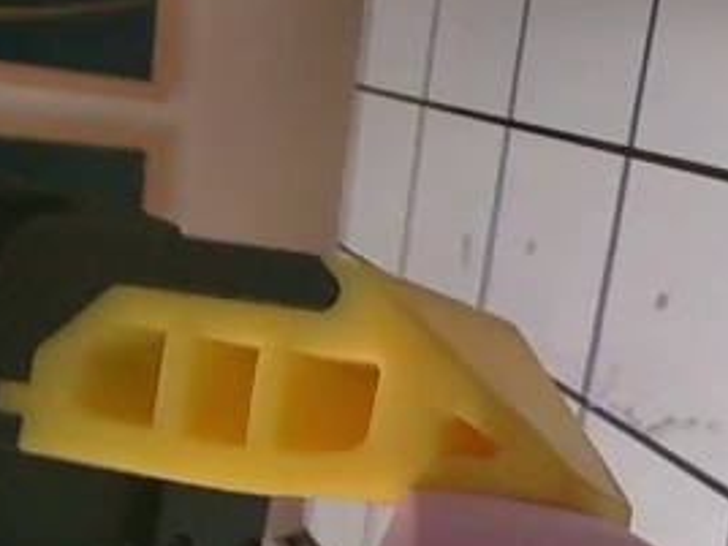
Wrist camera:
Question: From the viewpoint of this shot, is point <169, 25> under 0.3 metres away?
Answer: no

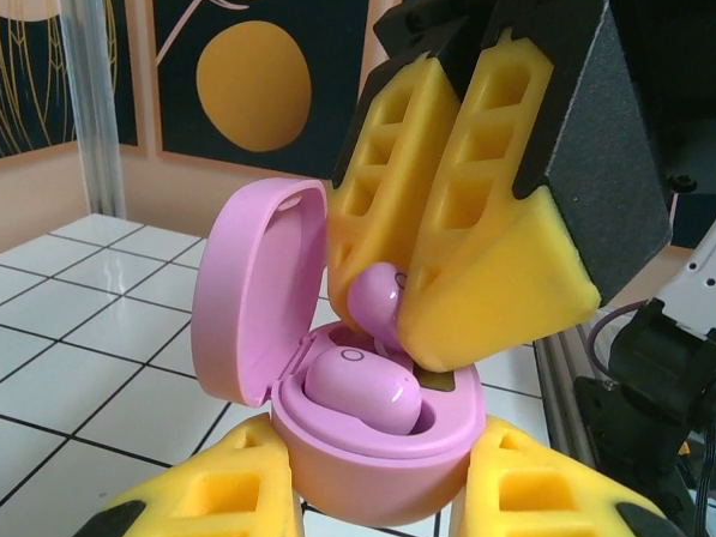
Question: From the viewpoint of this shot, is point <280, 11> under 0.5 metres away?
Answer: no

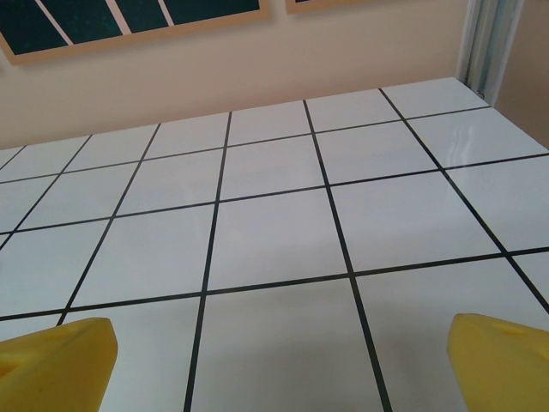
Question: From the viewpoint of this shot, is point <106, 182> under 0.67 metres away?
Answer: yes

